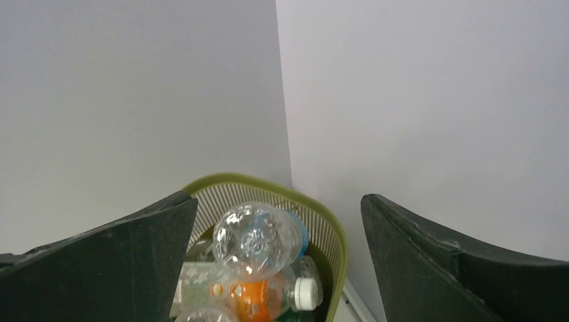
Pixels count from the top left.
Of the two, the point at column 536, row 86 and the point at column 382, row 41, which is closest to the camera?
Of the point at column 536, row 86 and the point at column 382, row 41, nearest the camera position is the point at column 536, row 86.
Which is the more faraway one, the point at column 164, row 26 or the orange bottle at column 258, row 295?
Comparing how far the point at column 164, row 26 and the orange bottle at column 258, row 295 are from the camera, the farther is the point at column 164, row 26.
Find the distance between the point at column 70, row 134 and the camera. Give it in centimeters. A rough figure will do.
Measured from the camera, the point at column 70, row 134 is 39 centimetres away.
